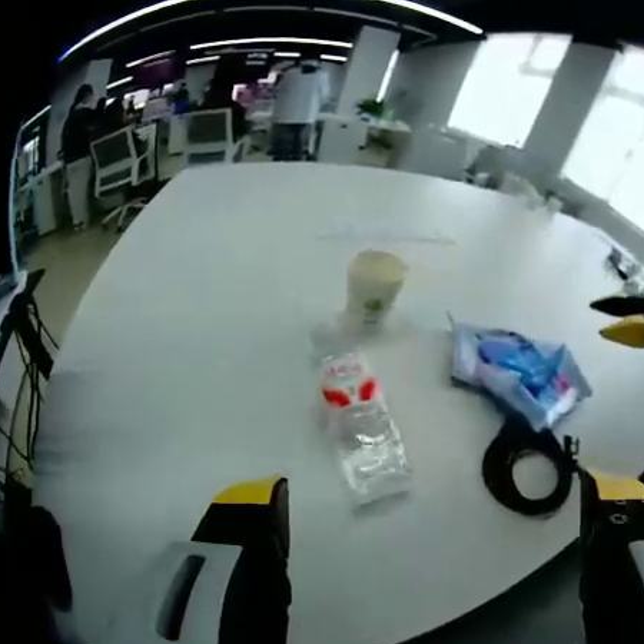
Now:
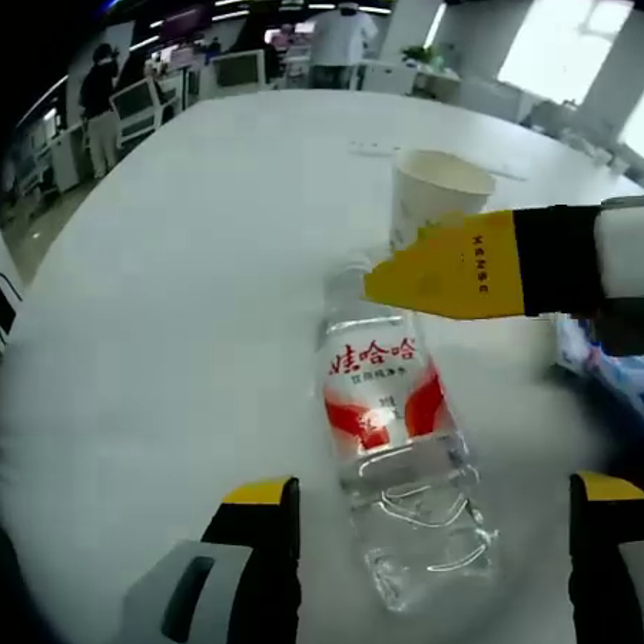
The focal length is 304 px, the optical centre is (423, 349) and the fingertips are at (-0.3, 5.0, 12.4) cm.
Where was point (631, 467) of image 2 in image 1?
[512, 436]
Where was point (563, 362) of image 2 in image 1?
[458, 376]
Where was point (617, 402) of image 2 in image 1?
[498, 398]
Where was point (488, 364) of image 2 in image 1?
[411, 379]
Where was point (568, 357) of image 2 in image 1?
[462, 373]
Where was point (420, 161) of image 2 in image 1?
[361, 261]
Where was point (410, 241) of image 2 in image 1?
[359, 313]
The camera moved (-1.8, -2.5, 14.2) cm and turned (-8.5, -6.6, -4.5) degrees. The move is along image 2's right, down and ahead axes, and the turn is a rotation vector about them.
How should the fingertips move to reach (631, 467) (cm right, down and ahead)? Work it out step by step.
In image 1: (512, 436)
Lens distortion: too large to triangulate
Depth ~ 16.8 cm
Right of the camera ~ 14.8 cm
Down from the camera ~ 8.4 cm
From the fingertips = (right, down, depth) - fingertips = (14.8, 8.4, 16.8) - (-0.3, 5.0, 12.4) = (15.1, 3.4, 4.4) cm
Between the fingers? no
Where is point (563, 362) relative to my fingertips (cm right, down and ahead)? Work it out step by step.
In image 1: (458, 376)
Lens distortion: too large to triangulate
Depth ~ 19.2 cm
Right of the camera ~ 9.5 cm
Down from the camera ~ 0.9 cm
From the fingertips = (right, down, depth) - fingertips = (9.5, 0.9, 19.2) - (-0.3, 5.0, 12.4) = (9.8, -4.1, 6.8) cm
Between the fingers? no
